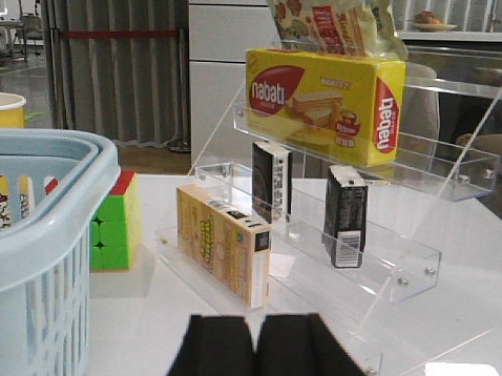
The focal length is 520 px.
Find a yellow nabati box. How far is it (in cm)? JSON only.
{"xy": [325, 102], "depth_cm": 48.6}
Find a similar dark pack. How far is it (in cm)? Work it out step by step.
Location: (271, 181)
Edge pixels: (270, 143), (270, 223)
Size in pixels = 223 - 143 = 80 px
Actual size ≈ 7.9 cm
Depth = focal length · actual size / size in pixels = 520 · 7.9 / 80 = 51.4 cm
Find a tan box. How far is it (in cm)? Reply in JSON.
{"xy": [222, 242], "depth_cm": 51.5}
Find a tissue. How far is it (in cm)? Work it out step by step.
Location: (347, 217)
Edge pixels: (342, 268), (347, 166)
Size in pixels = √((347 - 342)² + (268 - 166)²) = 102 px
Actual size ≈ 8.4 cm
Depth = focal length · actual size / size in pixels = 520 · 8.4 / 102 = 42.8 cm
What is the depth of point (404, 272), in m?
0.38
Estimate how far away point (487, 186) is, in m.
0.41
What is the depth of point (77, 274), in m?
0.34
